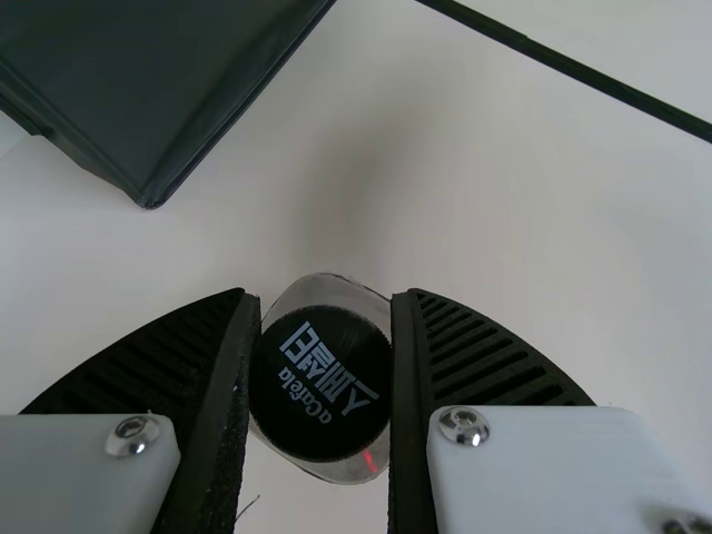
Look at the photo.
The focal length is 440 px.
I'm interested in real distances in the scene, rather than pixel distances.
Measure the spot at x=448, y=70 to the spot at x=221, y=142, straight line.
Approximately 8 inches
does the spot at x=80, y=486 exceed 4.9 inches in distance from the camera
No
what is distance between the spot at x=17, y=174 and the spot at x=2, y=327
Approximately 5 inches
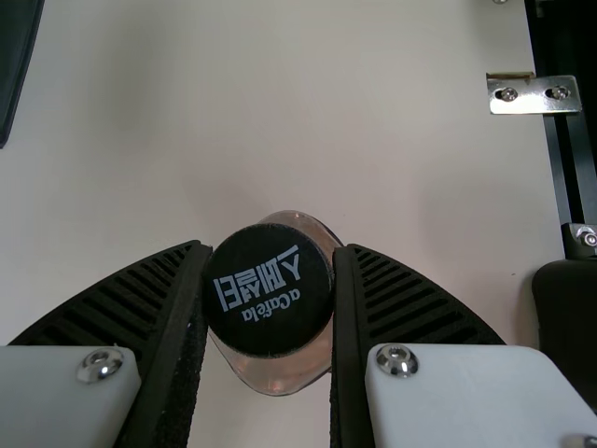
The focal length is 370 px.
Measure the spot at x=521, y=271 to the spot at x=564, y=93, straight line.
Approximately 6 inches
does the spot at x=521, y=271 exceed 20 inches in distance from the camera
No
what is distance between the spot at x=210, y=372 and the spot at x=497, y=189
Approximately 10 inches
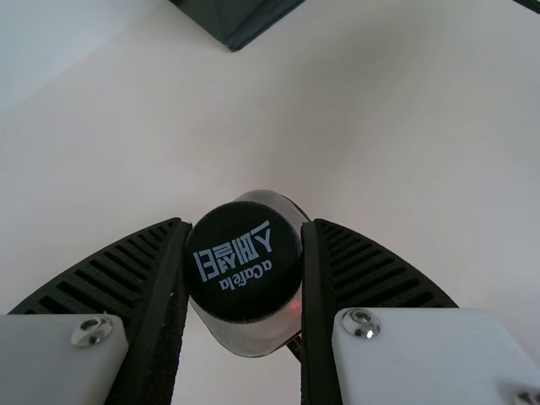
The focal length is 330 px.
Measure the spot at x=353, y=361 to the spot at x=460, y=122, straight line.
Approximately 14 inches
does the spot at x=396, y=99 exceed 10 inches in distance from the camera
Yes
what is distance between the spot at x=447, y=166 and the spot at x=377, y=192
Approximately 3 inches
